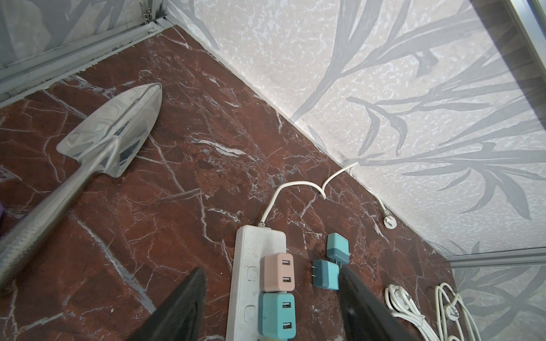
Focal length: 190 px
Centering the tool tip on the metal trowel located at (112, 133) calls for a sideways translation of 20.7 centimeters left.
For the arm to point straight at the metal trowel located at (112, 133), its up/down shift in the gripper's own frame is 1.5 centimeters up.
